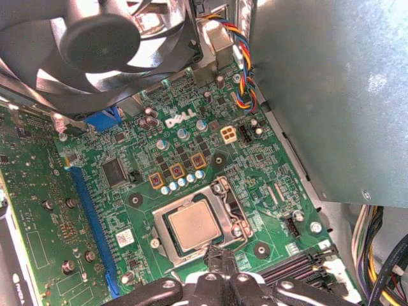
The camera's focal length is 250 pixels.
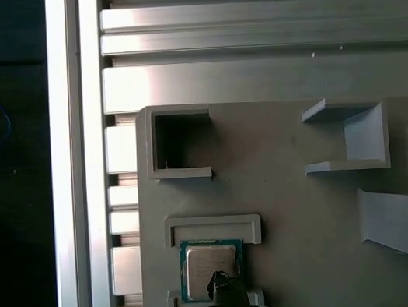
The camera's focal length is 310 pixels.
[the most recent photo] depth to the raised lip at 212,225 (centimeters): 18.6
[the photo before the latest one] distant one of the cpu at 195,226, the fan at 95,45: cpu
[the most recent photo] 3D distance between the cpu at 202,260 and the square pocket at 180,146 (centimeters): 7.2
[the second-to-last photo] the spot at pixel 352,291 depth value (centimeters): 16.4
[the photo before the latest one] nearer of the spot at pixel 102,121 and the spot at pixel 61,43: spot at pixel 61,43
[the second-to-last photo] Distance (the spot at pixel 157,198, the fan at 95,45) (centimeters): 12.6
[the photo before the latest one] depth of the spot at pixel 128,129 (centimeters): 21.9
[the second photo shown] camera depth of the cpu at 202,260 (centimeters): 17.9
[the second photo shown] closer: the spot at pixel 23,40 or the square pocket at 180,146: square pocket at 180,146
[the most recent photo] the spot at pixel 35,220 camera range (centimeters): 106.6
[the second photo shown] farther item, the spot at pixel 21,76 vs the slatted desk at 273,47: spot at pixel 21,76
